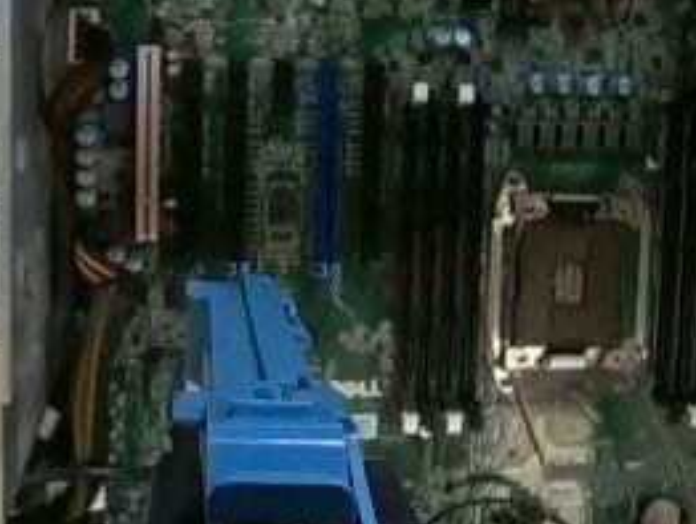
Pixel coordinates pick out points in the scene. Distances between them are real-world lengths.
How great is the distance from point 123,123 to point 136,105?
10 mm

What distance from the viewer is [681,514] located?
1.772ft

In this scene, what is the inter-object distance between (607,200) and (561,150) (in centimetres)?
3.2

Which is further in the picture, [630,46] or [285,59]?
[630,46]

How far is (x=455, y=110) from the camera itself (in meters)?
0.486

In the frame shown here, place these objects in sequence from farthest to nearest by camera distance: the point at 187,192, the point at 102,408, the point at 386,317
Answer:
the point at 386,317
the point at 187,192
the point at 102,408

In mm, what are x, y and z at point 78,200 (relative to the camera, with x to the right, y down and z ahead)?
(-120, -27, 455)

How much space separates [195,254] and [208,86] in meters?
0.076

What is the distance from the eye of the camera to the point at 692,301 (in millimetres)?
523

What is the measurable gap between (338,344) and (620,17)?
0.657ft

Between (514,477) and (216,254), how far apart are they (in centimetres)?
18.0

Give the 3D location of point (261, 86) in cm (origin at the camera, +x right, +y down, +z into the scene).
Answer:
(-3.9, -8.0, 47.1)

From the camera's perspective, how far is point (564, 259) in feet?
1.670

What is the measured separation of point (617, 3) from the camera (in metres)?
0.500

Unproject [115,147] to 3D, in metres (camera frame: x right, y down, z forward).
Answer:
(-0.104, -0.051, 0.460)

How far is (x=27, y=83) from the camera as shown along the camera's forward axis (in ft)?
1.159

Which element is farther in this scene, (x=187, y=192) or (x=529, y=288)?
(x=529, y=288)

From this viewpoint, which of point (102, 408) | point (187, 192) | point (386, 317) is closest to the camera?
point (102, 408)

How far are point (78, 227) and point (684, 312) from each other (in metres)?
0.287

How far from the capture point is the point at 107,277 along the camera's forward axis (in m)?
0.431

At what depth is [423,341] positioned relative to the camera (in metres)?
0.500

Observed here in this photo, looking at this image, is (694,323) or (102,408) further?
(694,323)

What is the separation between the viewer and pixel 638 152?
51.0 cm
